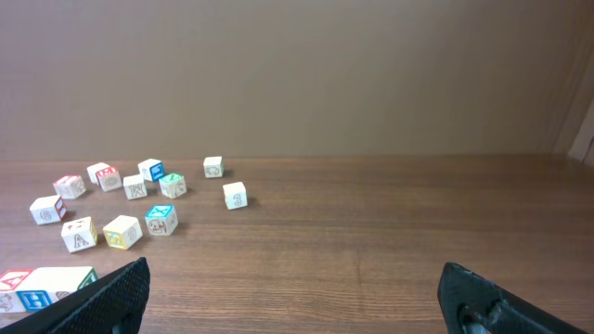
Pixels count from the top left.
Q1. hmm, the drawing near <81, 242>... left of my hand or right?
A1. left

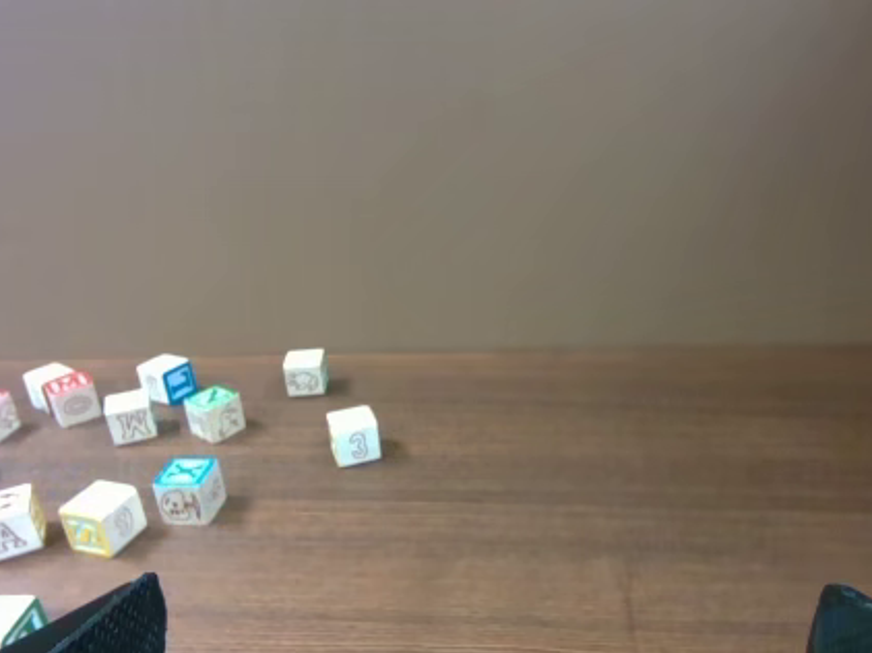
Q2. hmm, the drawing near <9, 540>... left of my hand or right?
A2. left

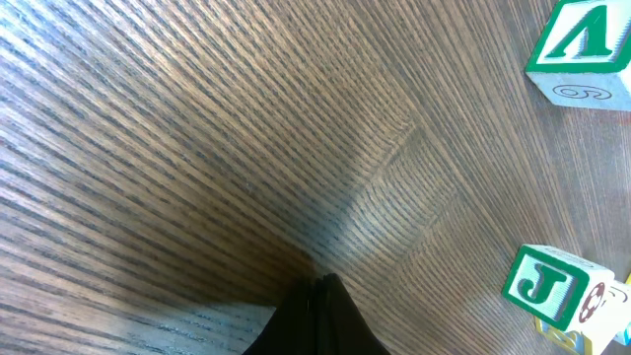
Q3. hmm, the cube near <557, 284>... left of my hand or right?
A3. right

